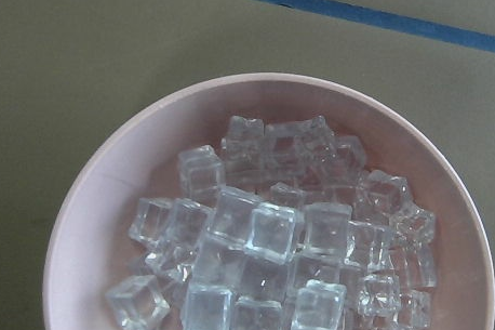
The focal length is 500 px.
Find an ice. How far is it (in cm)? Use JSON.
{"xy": [137, 304], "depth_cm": 25.9}
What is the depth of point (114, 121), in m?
0.319
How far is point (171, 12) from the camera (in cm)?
31.7
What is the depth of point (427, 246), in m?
0.267
